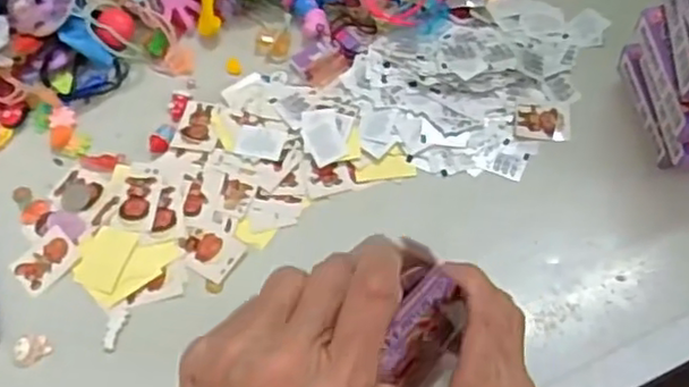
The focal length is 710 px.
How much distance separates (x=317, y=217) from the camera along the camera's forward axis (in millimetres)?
480

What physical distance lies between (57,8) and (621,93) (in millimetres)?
403

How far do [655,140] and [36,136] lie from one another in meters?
0.429

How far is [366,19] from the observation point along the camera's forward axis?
537mm

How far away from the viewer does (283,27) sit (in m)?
0.553

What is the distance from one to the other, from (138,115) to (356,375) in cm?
34.7

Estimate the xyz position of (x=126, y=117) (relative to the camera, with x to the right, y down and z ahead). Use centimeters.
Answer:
(-15.4, -5.4, 53.8)

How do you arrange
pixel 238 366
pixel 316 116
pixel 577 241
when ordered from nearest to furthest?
pixel 238 366, pixel 577 241, pixel 316 116

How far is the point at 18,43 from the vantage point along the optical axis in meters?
0.528

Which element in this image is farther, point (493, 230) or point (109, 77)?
point (109, 77)

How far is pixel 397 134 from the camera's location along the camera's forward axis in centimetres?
49.6

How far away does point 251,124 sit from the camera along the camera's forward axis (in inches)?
20.18

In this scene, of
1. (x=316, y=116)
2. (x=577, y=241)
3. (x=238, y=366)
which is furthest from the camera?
(x=316, y=116)

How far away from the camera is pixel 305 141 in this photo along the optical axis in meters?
0.501

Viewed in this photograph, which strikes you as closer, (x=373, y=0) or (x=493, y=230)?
(x=493, y=230)

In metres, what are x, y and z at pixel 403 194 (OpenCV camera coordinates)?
(0.041, 0.001, 0.479)

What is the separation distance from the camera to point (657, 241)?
45.2cm

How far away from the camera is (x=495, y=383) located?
1.118 ft

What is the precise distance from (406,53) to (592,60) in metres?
0.139

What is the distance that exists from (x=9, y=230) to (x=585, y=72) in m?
0.410

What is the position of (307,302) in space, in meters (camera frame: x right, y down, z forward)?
(-0.013, 0.041, 0.272)

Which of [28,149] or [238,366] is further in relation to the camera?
[28,149]

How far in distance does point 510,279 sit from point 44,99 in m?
0.344
